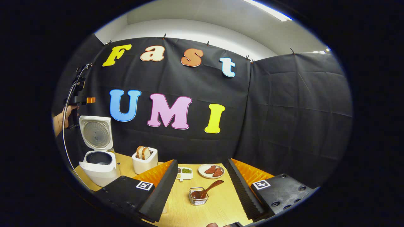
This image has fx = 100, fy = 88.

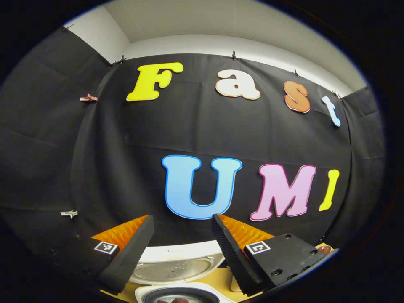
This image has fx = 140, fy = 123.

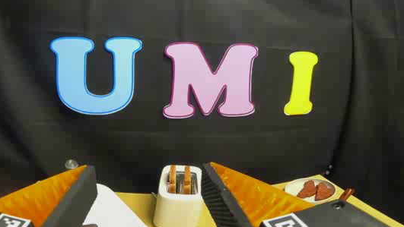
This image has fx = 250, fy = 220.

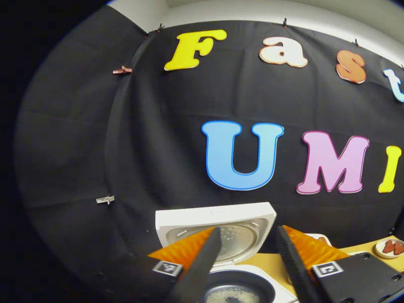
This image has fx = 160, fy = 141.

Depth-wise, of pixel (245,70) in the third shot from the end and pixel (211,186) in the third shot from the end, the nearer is pixel (211,186) in the third shot from the end.
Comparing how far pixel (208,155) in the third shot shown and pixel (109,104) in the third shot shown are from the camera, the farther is pixel (208,155) in the third shot shown.
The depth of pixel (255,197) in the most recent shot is 23.2 inches.
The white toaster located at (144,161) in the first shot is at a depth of 18.0 inches.
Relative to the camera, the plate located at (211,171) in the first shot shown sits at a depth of 25.5 inches.
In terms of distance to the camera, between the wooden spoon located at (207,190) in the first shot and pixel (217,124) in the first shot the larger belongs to pixel (217,124) in the first shot.
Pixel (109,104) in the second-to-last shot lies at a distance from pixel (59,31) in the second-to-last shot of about 13.7 inches.
